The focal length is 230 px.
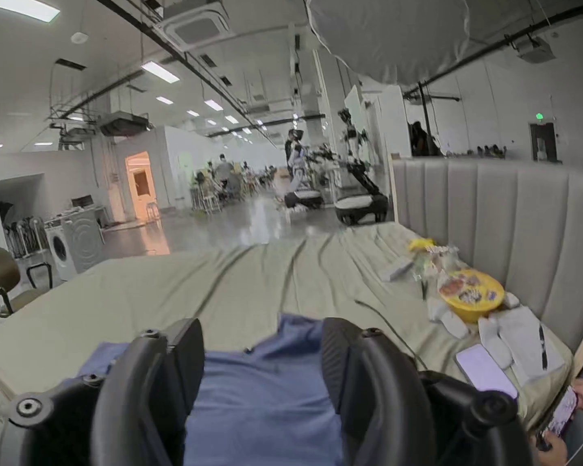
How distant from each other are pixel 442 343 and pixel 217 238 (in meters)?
3.438

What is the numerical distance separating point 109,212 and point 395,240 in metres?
8.267

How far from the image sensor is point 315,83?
261.96 inches

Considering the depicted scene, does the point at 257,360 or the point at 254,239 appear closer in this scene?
the point at 257,360

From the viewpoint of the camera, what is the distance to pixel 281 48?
6.078 meters

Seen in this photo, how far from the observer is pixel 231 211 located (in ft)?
18.197

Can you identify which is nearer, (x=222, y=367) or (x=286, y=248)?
(x=222, y=367)

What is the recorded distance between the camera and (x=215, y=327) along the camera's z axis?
58.1cm

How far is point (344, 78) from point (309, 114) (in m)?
2.177

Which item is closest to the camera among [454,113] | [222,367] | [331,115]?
[222,367]

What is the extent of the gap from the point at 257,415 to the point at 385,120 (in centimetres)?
370.6

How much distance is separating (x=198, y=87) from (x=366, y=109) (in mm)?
5989

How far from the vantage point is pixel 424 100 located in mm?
1221

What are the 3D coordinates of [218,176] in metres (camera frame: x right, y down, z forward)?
(-2.149, -1.678, 6.507)

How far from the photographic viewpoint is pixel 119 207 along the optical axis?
6.378m

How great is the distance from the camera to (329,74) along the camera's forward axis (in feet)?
17.256

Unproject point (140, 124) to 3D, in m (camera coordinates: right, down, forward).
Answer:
(-4.840, -3.556, 5.864)

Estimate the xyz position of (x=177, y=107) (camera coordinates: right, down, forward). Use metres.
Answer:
(-4.083, -4.625, 6.871)

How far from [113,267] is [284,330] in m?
1.207

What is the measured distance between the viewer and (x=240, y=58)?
246.84 inches

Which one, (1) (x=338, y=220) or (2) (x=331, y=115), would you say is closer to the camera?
(1) (x=338, y=220)

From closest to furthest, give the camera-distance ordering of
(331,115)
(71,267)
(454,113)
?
1. (71,267)
2. (331,115)
3. (454,113)

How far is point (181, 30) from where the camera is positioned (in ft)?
7.359
